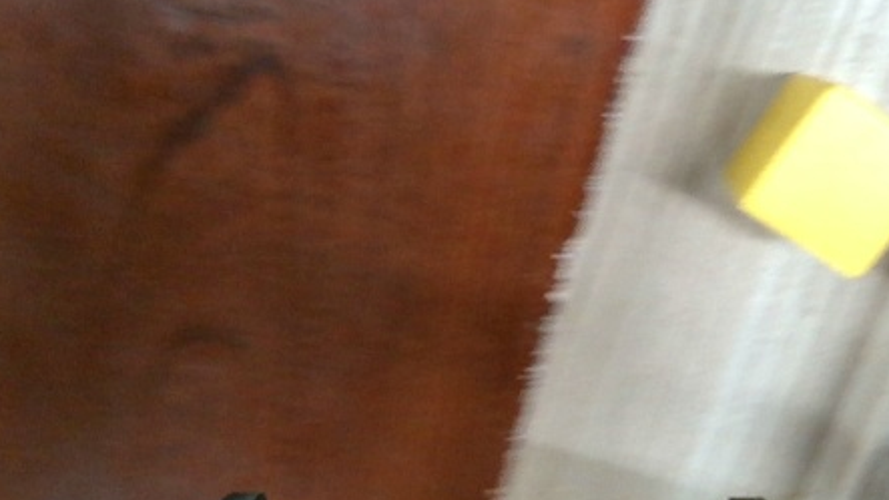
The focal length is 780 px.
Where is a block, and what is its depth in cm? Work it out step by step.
Location: (839, 175)
Edges: (789, 240), (879, 109)
Apparent span = √((879 − 789)² + (240 − 109)²) = 159 px
Physical span ≈ 5.0 cm
Depth = focal length × physical span ÷ apparent span = 780 × 5.0 ÷ 159 = 24.5 cm
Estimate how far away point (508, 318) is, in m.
0.234
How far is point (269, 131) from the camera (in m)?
0.227
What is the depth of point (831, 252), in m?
0.262
